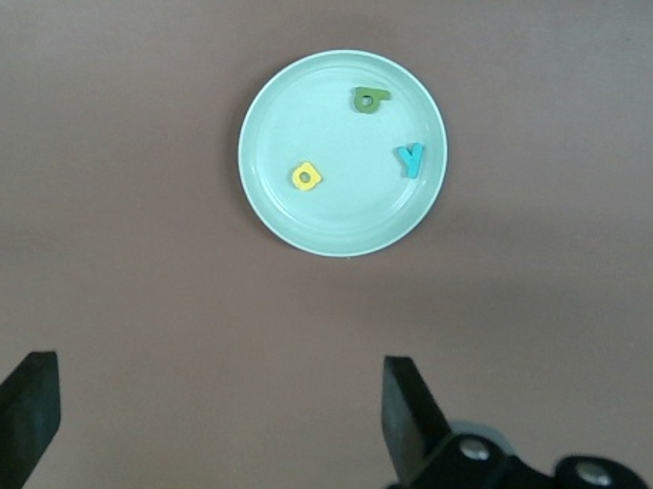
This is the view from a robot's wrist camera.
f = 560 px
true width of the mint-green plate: 19.8 cm
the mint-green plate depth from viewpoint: 54.0 cm
